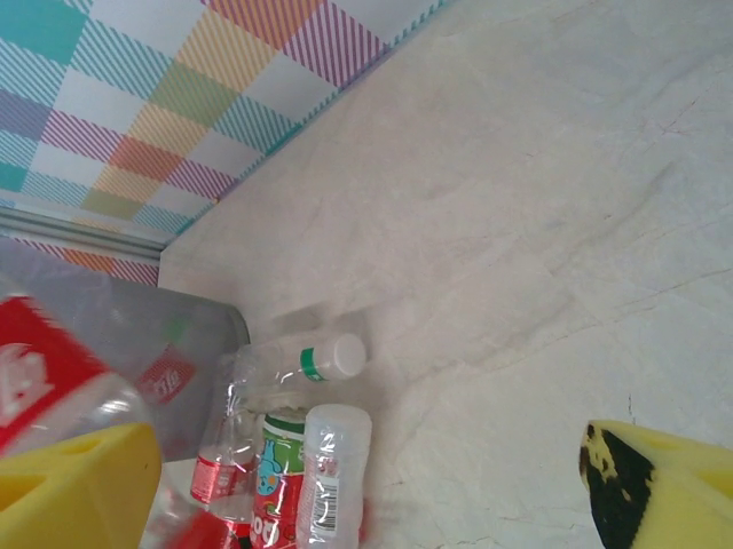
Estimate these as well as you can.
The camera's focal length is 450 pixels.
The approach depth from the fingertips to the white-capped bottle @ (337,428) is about 20 cm.
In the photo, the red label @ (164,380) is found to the left of the gripper.
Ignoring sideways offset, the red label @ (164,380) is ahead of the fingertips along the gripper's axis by 31 cm.
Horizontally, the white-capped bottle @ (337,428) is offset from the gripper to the left.
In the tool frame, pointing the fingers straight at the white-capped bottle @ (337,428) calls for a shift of 2 cm left and 20 cm down.
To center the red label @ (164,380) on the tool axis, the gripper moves 21 cm left and 24 cm down.
